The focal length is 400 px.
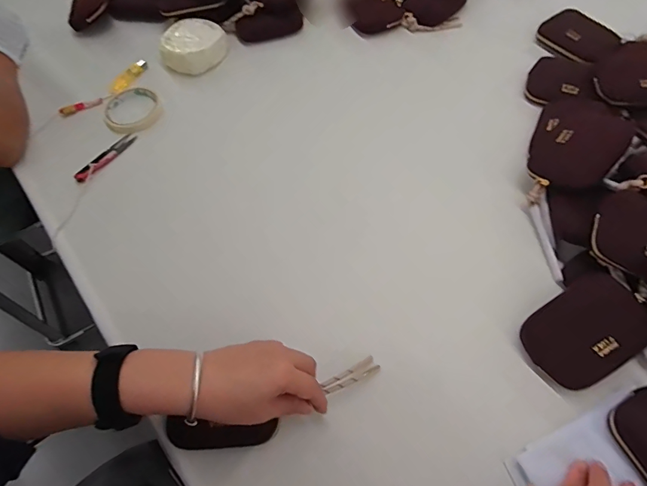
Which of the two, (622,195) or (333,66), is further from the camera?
(333,66)

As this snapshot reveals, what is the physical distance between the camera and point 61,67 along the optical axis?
750 millimetres

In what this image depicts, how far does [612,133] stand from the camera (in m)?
0.492

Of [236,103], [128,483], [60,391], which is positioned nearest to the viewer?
[60,391]

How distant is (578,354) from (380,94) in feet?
1.533

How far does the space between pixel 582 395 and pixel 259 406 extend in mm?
329

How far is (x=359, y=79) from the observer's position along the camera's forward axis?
67.4 cm

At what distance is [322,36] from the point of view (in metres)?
0.716

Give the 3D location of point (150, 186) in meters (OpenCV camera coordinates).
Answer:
(-0.266, -0.087, 0.620)

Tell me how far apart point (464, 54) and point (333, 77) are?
225mm

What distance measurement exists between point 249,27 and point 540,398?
0.722 m

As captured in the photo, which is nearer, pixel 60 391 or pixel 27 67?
pixel 60 391

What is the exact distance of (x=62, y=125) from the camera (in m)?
0.634

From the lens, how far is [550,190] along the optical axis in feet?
1.640

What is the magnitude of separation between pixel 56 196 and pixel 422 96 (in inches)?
22.40

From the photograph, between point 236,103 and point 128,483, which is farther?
point 236,103

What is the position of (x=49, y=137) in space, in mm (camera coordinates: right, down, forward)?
(-419, -162, 618)

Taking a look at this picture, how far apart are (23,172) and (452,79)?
67.4 cm

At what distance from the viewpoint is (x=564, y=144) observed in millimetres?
506

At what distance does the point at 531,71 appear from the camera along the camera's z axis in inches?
24.60

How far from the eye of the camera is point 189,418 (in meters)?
0.333

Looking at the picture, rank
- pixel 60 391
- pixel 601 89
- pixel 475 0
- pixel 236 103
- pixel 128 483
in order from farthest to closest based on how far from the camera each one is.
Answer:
pixel 475 0 > pixel 236 103 > pixel 601 89 > pixel 128 483 > pixel 60 391

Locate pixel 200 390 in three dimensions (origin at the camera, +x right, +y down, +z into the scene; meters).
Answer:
(-0.100, 0.120, 0.328)
